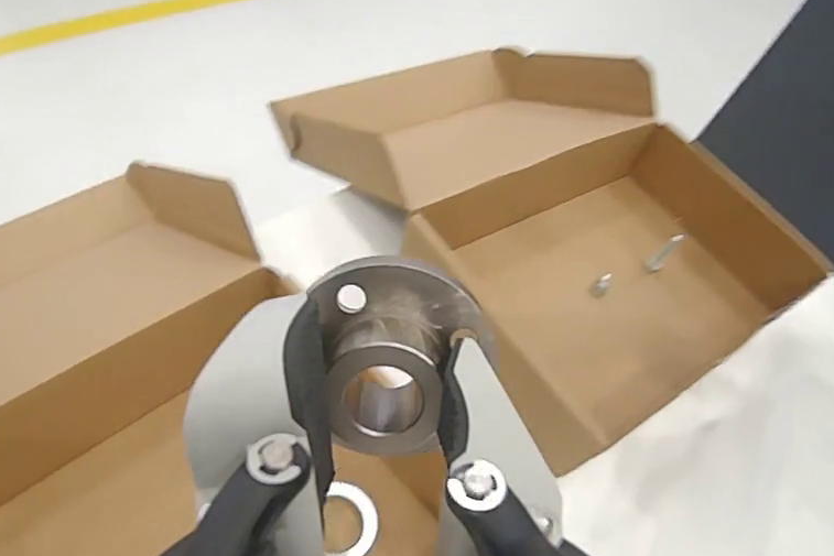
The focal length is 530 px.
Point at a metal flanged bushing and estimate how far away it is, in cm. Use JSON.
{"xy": [391, 316], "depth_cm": 12.6}
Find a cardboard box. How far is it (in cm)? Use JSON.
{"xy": [539, 175], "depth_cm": 45.8}
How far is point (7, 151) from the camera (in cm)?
133.3
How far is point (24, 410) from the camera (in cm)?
28.2
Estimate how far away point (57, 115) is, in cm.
141.9
